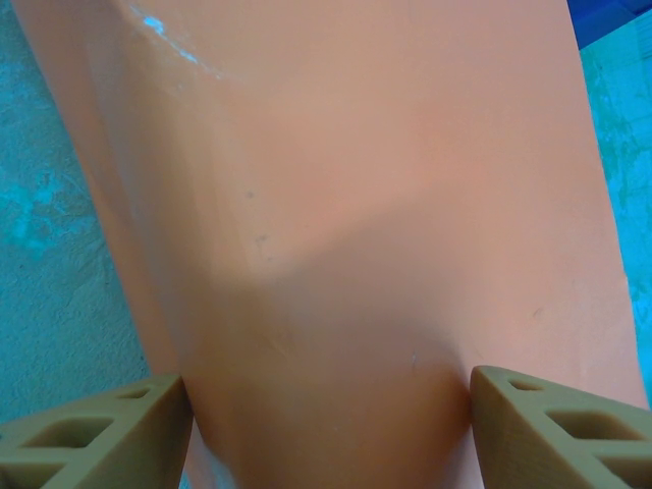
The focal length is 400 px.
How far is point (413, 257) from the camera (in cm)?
9.3
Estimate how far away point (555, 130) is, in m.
0.128
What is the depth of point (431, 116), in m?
0.101
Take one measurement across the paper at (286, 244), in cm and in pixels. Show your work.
Actual size: about 16.6 cm
Edges: (109, 244), (616, 244)
Size in pixels = 616 - 109 = 507 px
